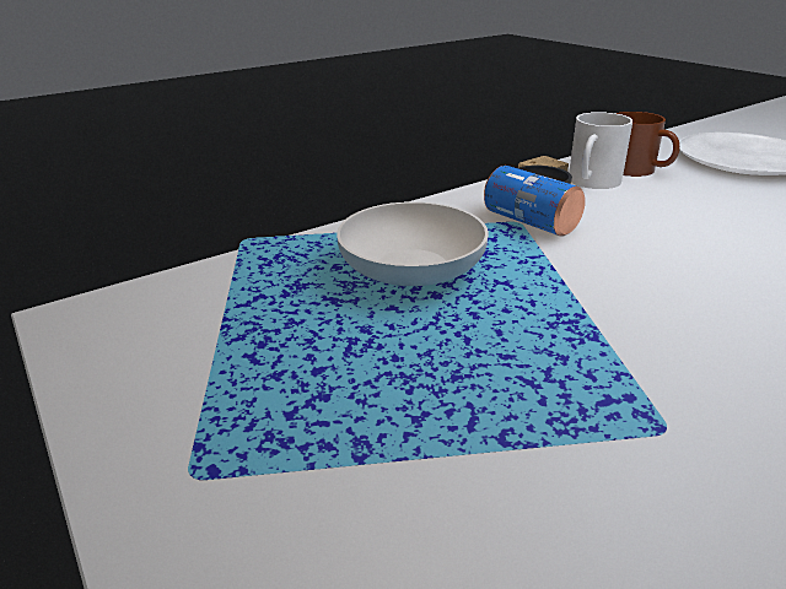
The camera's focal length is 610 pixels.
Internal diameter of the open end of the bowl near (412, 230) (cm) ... 16.6
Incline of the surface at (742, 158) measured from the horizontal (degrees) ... 0
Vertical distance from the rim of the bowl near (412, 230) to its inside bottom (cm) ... 4.5
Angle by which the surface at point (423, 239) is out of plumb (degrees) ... 63
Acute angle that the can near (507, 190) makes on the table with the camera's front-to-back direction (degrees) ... 42
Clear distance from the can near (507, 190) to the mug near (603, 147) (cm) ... 9.9
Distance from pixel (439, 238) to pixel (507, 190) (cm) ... 12.2
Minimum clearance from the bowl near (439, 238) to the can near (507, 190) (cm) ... 8.7
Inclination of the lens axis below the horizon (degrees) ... 31
